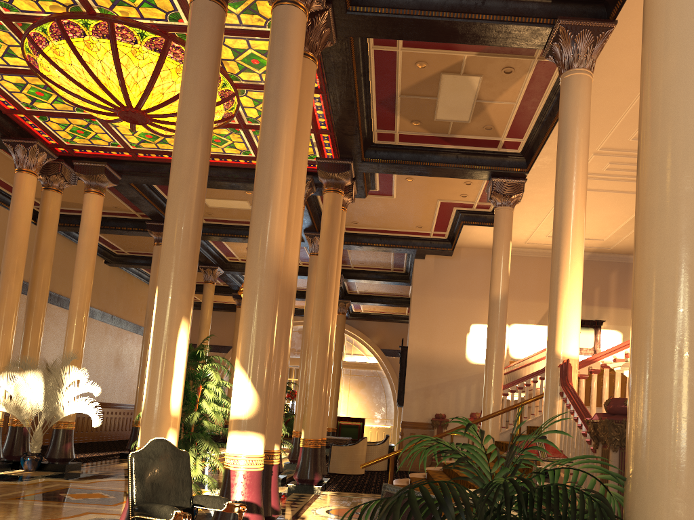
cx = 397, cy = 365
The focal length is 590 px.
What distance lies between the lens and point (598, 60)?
7.94 metres

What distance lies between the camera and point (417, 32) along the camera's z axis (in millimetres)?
6972

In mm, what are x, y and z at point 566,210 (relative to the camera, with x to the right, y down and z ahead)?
(1892, -1701, 6504)

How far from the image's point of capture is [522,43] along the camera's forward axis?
7045 millimetres

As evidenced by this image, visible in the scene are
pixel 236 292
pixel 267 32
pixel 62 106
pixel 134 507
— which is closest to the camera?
pixel 134 507

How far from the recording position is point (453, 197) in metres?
12.7

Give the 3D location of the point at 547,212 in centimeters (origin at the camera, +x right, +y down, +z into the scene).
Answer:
(350, -351, 1353)

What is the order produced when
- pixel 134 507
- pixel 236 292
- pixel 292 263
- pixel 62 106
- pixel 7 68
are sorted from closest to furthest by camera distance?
1. pixel 134 507
2. pixel 292 263
3. pixel 7 68
4. pixel 62 106
5. pixel 236 292

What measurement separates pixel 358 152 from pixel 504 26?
3923 mm

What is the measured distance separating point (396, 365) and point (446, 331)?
11.3m

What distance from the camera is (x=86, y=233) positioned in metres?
11.3

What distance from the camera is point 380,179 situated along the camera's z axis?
1204cm

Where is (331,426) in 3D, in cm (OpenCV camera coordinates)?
(-235, 234, 2251)

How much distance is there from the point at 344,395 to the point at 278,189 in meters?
21.9

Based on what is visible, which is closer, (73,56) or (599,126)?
(73,56)

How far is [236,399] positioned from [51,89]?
6.96 m

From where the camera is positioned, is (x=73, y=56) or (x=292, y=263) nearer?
(x=292, y=263)

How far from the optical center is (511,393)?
10742mm

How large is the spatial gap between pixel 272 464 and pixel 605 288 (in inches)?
501

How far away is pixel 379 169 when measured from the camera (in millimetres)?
10829

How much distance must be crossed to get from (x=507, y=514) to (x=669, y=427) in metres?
0.70

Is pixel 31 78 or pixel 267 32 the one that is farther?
pixel 31 78

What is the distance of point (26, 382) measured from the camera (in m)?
10.4
